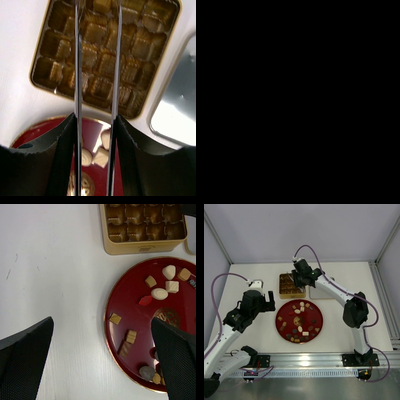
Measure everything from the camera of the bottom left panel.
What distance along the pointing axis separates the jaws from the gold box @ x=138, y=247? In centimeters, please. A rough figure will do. I'd say 24 cm.
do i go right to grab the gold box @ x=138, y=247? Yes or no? yes
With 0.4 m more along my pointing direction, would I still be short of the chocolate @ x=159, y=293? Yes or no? no
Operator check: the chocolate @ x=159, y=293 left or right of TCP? Right, judging by the image.
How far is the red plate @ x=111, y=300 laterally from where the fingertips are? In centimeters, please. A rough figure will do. 2 cm to the right, more or less.
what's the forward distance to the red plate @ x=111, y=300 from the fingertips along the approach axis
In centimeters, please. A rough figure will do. The red plate @ x=111, y=300: 15 cm.
